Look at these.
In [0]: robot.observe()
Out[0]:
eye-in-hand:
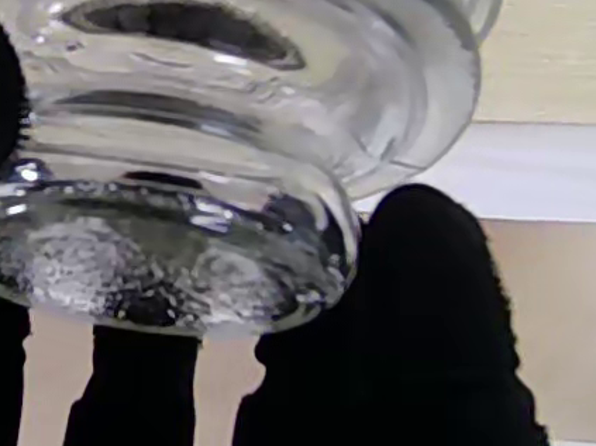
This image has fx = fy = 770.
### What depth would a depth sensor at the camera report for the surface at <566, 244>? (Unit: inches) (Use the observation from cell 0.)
18 inches

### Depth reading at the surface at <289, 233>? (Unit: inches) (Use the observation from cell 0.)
4 inches

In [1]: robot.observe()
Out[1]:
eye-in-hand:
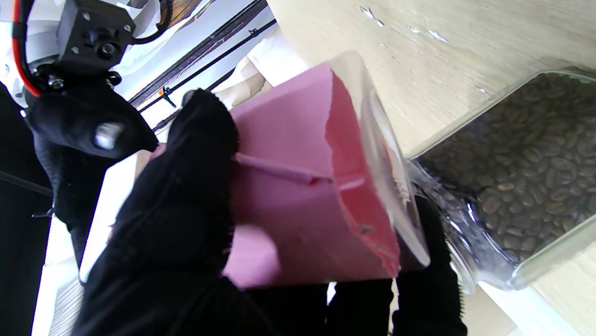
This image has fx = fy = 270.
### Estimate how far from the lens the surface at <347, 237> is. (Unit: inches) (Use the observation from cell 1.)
3 inches

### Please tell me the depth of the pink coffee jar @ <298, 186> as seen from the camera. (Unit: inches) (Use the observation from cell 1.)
3 inches

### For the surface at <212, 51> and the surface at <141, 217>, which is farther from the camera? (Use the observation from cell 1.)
the surface at <212, 51>

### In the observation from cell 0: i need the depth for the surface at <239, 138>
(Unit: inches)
4 inches

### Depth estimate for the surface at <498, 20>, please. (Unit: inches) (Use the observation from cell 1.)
8 inches

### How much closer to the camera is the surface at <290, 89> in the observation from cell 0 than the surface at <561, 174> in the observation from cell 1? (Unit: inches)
2 inches

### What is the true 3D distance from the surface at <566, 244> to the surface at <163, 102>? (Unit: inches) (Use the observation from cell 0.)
15 inches

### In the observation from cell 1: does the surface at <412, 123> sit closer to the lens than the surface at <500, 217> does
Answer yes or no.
no

